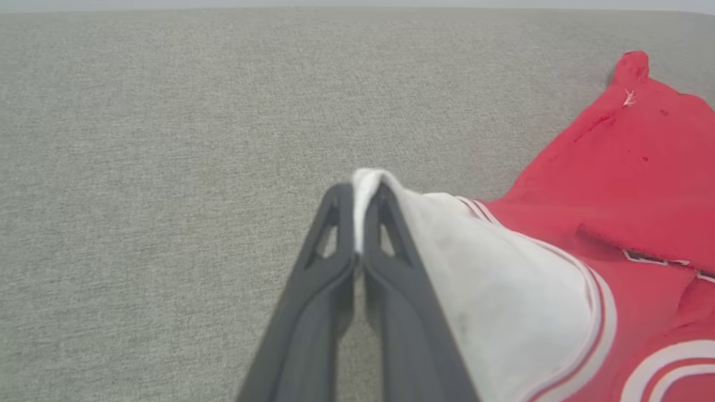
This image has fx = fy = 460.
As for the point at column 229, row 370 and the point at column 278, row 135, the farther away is the point at column 278, row 135.
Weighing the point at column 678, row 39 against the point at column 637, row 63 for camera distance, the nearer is the point at column 637, row 63.
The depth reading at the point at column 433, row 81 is 357 mm.
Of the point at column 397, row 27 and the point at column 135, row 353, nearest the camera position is the point at column 135, row 353.
